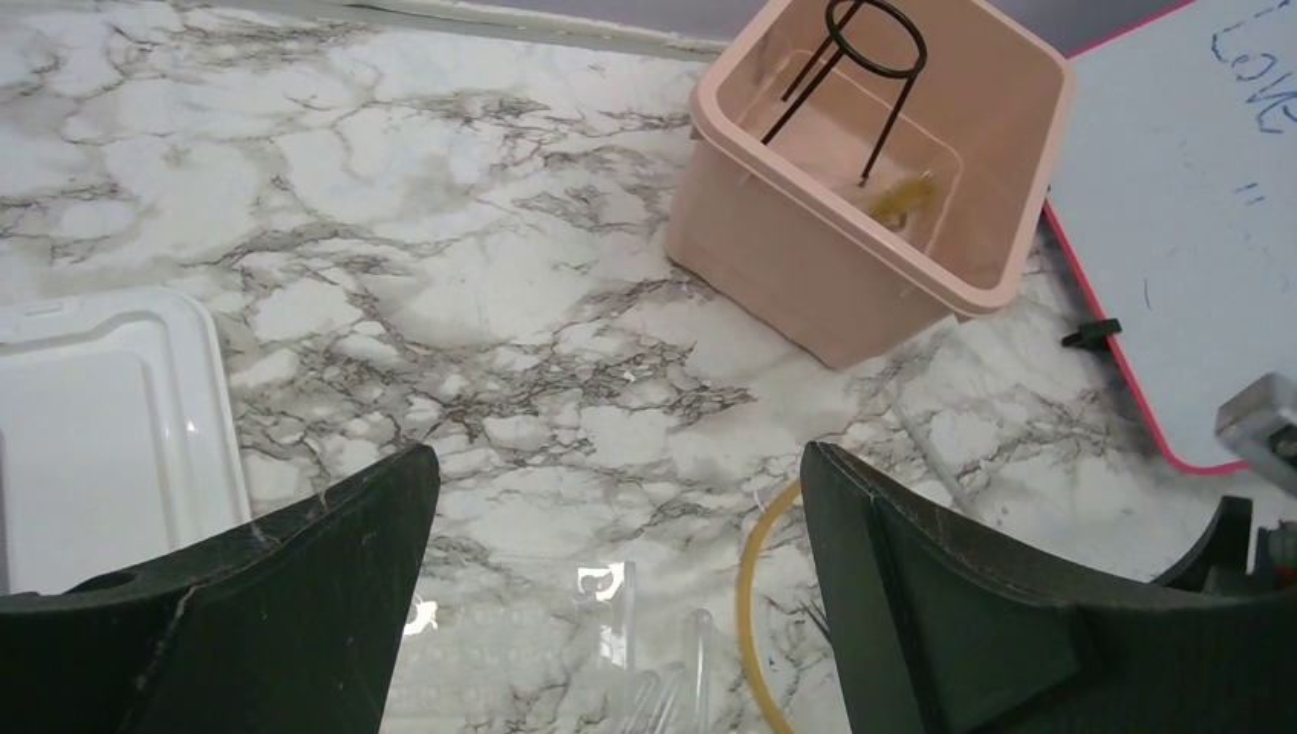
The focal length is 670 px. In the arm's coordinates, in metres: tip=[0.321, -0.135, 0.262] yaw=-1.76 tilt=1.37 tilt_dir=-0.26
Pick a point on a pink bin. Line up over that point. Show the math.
Pink bin: at (845, 282)
Spot straight below the gripper: (502, 614)
Offset right in the image ≈ 0.176 m
Offset up in the image ≈ 0.183 m
Image right, in the arm's axes = (cos(yaw), sin(yaw)) = (cos(-1.76), sin(-1.76)) = (-0.188, -0.982)
Image up, in the arm's axes = (-sin(yaw), cos(yaw)) = (0.982, -0.188)
Move = offset right × image right + offset up × image up = 0.176 × (-0.188, -0.982) + 0.183 × (0.982, -0.188) = (0.147, -0.207) m
New position = tip + move = (0.321, -0.135) + (0.147, -0.207) = (0.468, -0.342) m
Length of the move = √(0.147² + (-0.207)²) = 0.254 m
Lined up before the move (within 0.02 m)? 0.254 ≥ 0.02, so no
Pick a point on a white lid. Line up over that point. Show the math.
White lid: at (120, 450)
Spot straight below the gripper: (502, 614)
Offset right in the image ≈ -0.194 m
Offset up in the image ≈ 0.068 m
Image right, in the arm's axes = (cos(yaw), sin(yaw)) = (cos(-1.76), sin(-1.76)) = (-0.188, -0.982)
Image up, in the arm's axes = (-sin(yaw), cos(yaw)) = (0.982, -0.188)
Move = offset right × image right + offset up × image up = -0.194 × (-0.188, -0.982) + 0.068 × (0.982, -0.188) = (0.103, 0.178) m
New position = tip + move = (0.321, -0.135) + (0.103, 0.178) = (0.424, 0.043) m
Length of the move = √(0.103² + 0.178²) = 0.206 m
Lined up before the move (within 0.02 m)? 0.206 ≥ 0.02, so no
